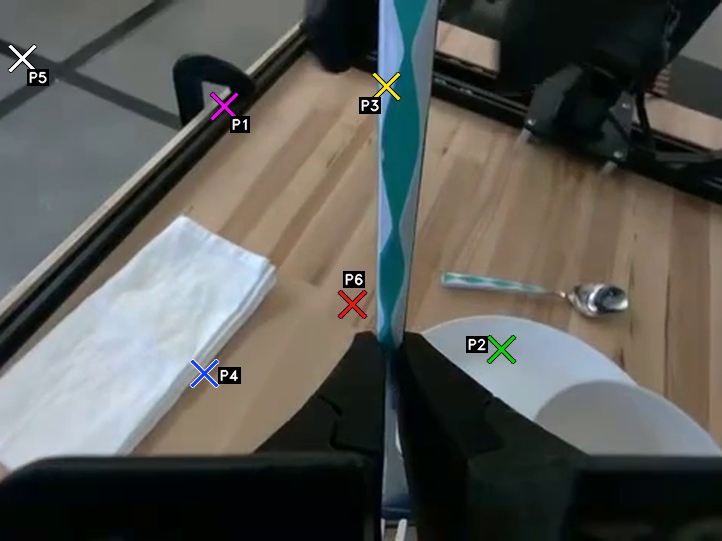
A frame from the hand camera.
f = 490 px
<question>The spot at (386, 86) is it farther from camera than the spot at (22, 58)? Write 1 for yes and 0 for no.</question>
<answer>0</answer>
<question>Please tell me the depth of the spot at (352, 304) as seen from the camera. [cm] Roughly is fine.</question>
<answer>45 cm</answer>
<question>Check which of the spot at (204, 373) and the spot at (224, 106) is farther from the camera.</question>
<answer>the spot at (224, 106)</answer>
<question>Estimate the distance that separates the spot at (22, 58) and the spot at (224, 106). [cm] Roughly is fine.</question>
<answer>190 cm</answer>
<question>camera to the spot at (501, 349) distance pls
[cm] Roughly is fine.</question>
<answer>43 cm</answer>
